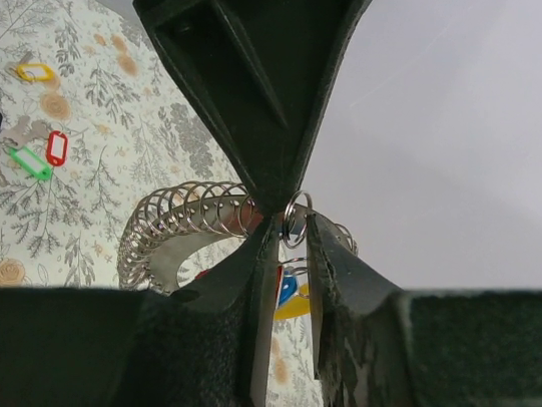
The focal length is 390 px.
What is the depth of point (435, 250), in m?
0.705
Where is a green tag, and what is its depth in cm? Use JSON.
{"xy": [32, 163], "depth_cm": 43.6}
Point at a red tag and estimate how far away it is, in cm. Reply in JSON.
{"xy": [58, 141], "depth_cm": 47.6}
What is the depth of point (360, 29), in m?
0.873
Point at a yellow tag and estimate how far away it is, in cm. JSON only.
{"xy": [32, 71], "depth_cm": 48.5}
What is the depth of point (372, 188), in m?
0.787
